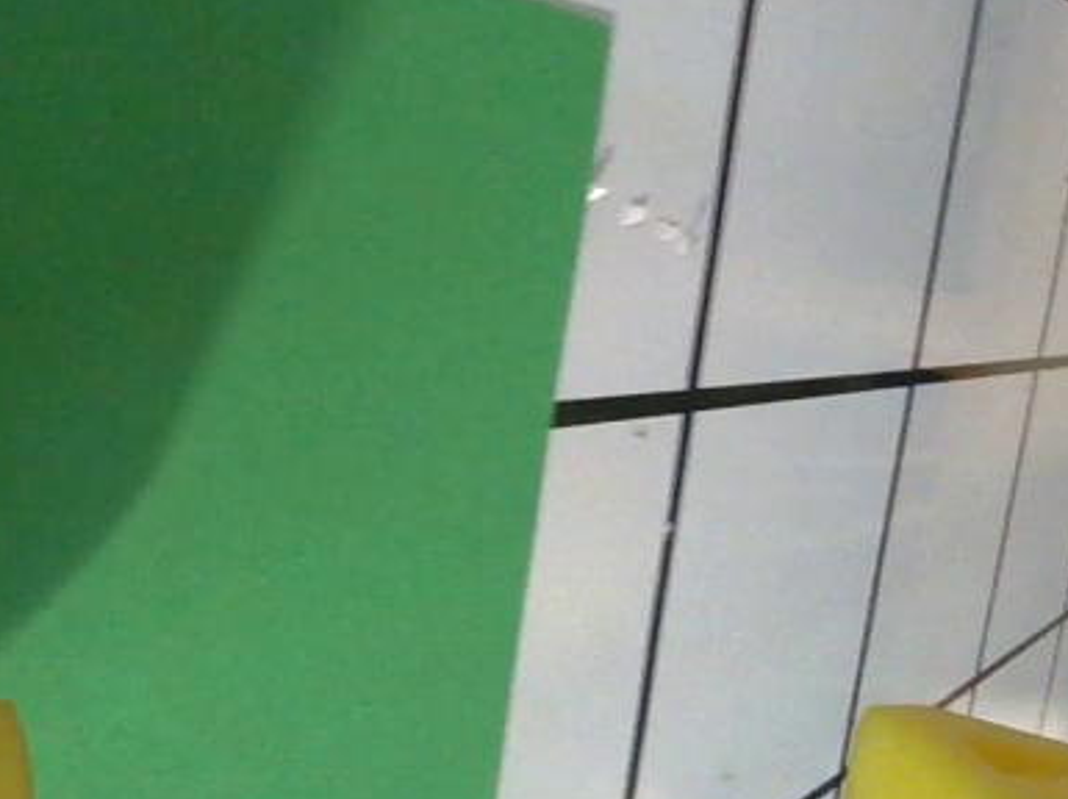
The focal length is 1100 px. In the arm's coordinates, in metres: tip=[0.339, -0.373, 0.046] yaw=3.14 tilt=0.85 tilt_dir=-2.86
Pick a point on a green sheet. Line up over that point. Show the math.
Green sheet: pixel (48, 253)
Spot straight below the gripper: (189, 619)
Error right in the picture ≈ -0.012 m
Error up in the picture ≈ 0.041 m
Picture right, in the arm's axes = (cos(yaw), sin(yaw)) = (cos(3.14), sin(3.14)) = (-1.000, 0.002)
Picture up, in the arm's axes = (-sin(yaw), cos(yaw)) = (-0.002, -1.000)
Move = error right × picture right + error up × picture up = -0.012 × (-1.000, 0.002) + 0.041 × (-0.002, -1.000) = (0.012, -0.041) m
Goal = tip + move = (0.339, -0.373) + (0.012, -0.041) = (0.351, -0.414) m
Length of the move = √(0.012² + (-0.041)²) = 0.043 m
Already lined up (within 0.02 m)? 0.043 ≥ 0.02, so no
